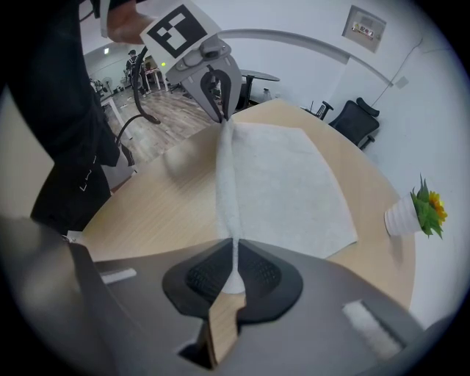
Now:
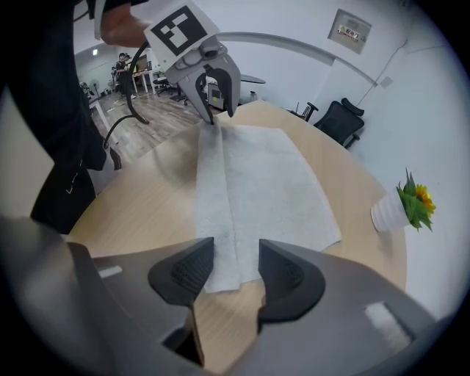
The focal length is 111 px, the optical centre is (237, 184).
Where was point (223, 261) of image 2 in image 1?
hidden
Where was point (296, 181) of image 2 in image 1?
[317, 181]
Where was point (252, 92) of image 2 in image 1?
[265, 90]
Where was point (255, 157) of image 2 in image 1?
[279, 156]
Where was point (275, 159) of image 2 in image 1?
[297, 159]
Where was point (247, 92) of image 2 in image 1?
[260, 89]
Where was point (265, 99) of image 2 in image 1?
[278, 96]
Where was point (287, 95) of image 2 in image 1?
[301, 92]
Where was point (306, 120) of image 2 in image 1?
[321, 119]
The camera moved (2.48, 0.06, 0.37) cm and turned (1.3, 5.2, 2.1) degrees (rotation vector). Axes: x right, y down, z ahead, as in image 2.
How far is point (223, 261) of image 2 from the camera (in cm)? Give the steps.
Match in image 1: hidden, so can't triangulate
Depth: about 11.2 cm
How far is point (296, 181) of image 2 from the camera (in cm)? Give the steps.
Match in image 1: (317, 181)
Lens distortion: too large to triangulate
Depth: about 19.5 cm
